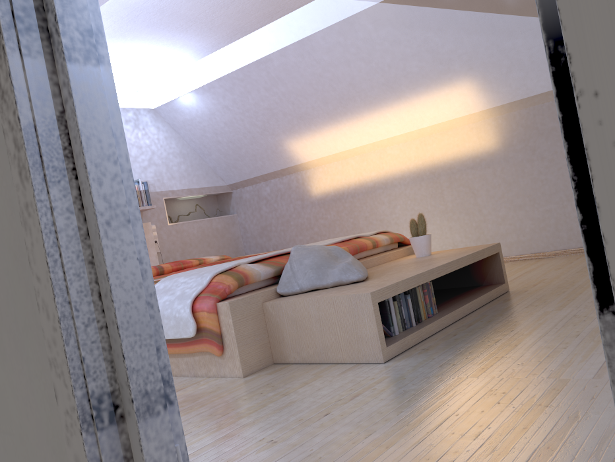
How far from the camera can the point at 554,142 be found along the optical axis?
184 inches

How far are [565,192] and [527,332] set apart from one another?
8.29 ft

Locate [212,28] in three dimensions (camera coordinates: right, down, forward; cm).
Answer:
(-78, -166, 480)

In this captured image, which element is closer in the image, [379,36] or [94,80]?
[94,80]

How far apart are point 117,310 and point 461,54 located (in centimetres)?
413

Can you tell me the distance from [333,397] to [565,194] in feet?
10.9

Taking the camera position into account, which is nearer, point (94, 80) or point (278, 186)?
point (94, 80)

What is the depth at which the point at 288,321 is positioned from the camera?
2.78 metres

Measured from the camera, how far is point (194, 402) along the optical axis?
8.01 feet

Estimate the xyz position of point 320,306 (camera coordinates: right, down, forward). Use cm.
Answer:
(6, 34, 265)

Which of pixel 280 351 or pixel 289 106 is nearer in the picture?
pixel 280 351

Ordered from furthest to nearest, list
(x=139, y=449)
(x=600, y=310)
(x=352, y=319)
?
(x=352, y=319) → (x=139, y=449) → (x=600, y=310)

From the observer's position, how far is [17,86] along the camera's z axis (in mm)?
1034

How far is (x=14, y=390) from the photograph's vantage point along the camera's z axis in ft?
5.20

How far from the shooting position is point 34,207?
1032 millimetres

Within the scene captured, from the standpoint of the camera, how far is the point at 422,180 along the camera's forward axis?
17.8 ft

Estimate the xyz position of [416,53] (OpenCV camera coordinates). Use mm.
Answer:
(880, -1430, 4705)

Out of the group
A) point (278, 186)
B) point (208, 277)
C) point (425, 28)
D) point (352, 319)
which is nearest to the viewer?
point (352, 319)

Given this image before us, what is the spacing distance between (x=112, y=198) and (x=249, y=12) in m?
3.90

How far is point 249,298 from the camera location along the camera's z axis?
2818 mm

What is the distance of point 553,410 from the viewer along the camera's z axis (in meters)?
1.61

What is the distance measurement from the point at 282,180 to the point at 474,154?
223 cm

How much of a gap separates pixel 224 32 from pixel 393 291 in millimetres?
3241
